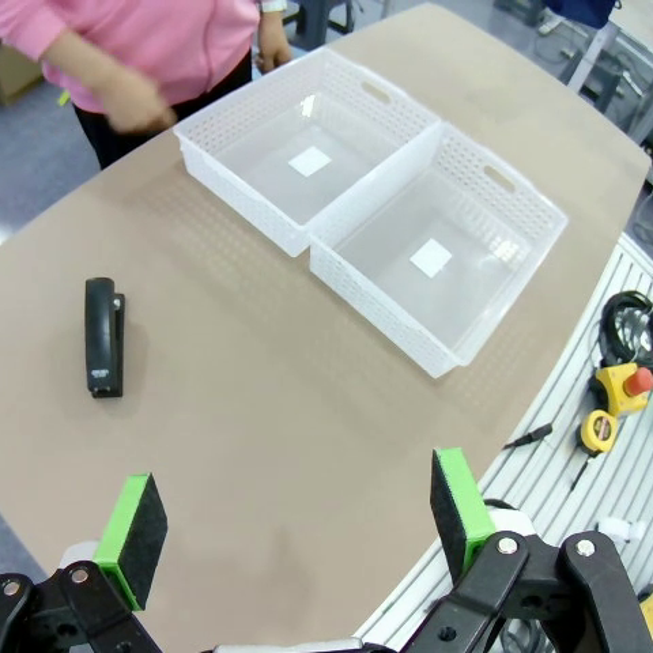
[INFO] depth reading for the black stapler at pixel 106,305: 479 millimetres
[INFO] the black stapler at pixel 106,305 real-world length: 120 millimetres
